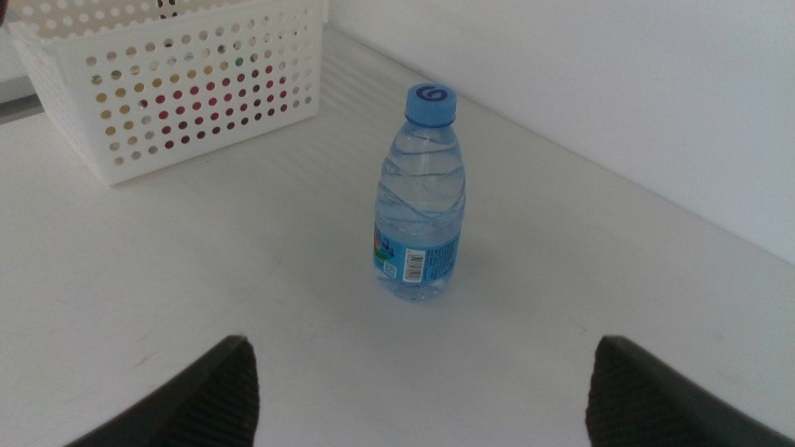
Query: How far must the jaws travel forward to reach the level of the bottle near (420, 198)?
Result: approximately 0.25 meters
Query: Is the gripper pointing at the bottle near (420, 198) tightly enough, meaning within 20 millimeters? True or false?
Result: false
